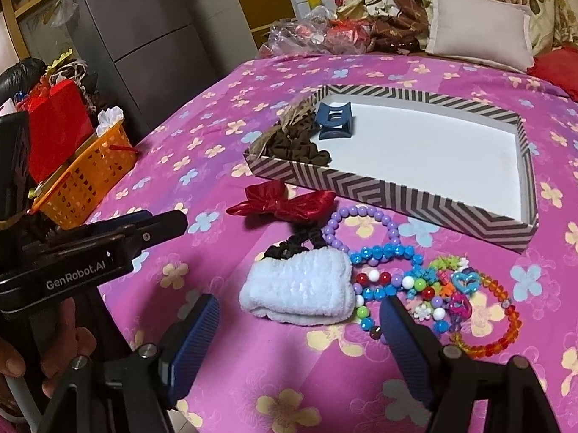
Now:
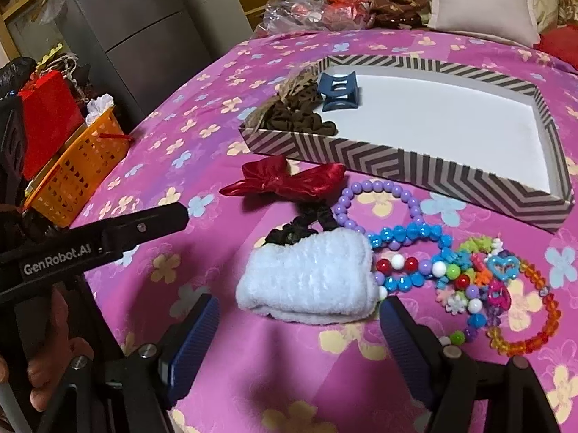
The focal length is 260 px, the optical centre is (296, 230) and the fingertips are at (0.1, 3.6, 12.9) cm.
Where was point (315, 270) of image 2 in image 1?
[304, 280]
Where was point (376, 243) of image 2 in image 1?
[357, 260]
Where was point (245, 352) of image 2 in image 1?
[243, 348]
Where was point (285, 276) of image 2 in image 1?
[280, 284]
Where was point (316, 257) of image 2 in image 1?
[305, 269]
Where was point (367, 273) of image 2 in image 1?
[346, 283]
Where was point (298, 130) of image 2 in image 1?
[296, 159]
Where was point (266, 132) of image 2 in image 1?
[268, 159]
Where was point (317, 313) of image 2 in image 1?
[305, 314]
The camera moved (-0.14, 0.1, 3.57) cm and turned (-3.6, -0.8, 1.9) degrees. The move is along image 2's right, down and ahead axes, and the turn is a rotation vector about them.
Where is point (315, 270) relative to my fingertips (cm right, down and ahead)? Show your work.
In image 1: (304, 280)
Lens distortion: small
Corrected for the turn = (304, 280) rotated by (3.6, 0.8, -1.9) degrees = (309, 263)
Disparity in y = 263 - 270 = -7 px, too small to triangulate
Depth by eye ≈ 13.7 cm
Right of the camera = (x - centre x) × depth / focal length = (315 - 296) × 13.7 / 260 = 1.0 cm
Down from the camera = (y - centre y) × depth / focal length = (270 - 230) × 13.7 / 260 = 2.1 cm
From the fingertips = (right, down, depth) - fingertips = (1.0, 2.1, 13.7) - (0.1, 3.6, 12.9) = (0.9, -1.5, 0.8) cm
Would the fingertips close on that exact spot? maybe
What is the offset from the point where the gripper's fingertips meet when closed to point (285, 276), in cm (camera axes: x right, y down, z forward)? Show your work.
In image 1: (280, 284)
Lens distortion: small
Corrected for the turn = (280, 284) rotated by (3.6, 0.8, -1.9) degrees = (285, 268)
Disparity in y = 268 - 276 = -8 px, too small to triangulate
Depth by eye ≈ 14.3 cm
Right of the camera = (x - centre x) × depth / focal length = (285 - 296) × 14.3 / 260 = -0.6 cm
Down from the camera = (y - centre y) × depth / focal length = (276 - 230) × 14.3 / 260 = 2.5 cm
From the fingertips = (right, down, depth) - fingertips = (-0.6, 2.5, 14.3) - (0.1, 3.6, 12.9) = (-0.7, -1.1, 1.4) cm
Would the fingertips close on that exact spot? no
